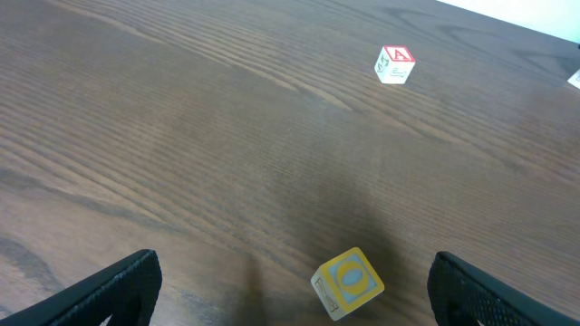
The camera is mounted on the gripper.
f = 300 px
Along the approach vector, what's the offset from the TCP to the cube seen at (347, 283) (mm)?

51 mm forward.

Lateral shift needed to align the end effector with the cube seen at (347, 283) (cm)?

Close to 3.3 cm to the right.

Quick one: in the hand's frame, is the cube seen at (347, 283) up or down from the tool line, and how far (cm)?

Move 6.5 cm down.

